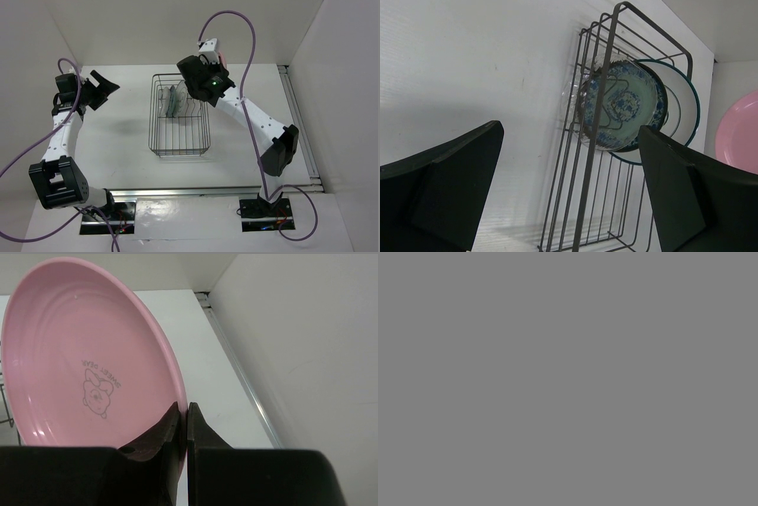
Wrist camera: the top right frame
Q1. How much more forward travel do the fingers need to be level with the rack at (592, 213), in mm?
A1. 54 millimetres

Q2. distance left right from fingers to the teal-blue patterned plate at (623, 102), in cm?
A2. Right 7.4 centimetres

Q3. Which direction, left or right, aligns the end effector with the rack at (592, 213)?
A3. Right

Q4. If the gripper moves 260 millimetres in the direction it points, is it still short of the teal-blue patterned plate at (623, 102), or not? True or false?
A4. False

